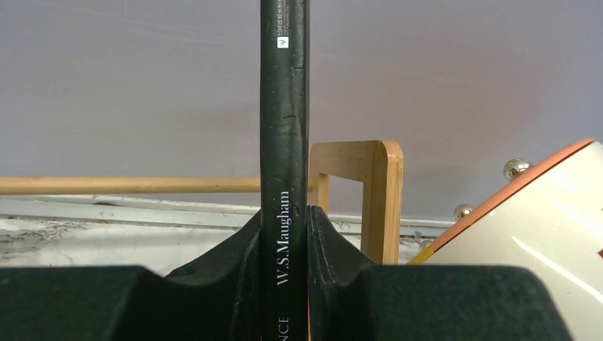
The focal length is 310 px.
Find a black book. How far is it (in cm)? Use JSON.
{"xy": [283, 78], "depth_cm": 10.9}
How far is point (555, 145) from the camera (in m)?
0.39
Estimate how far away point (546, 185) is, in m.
0.21
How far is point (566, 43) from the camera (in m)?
0.28
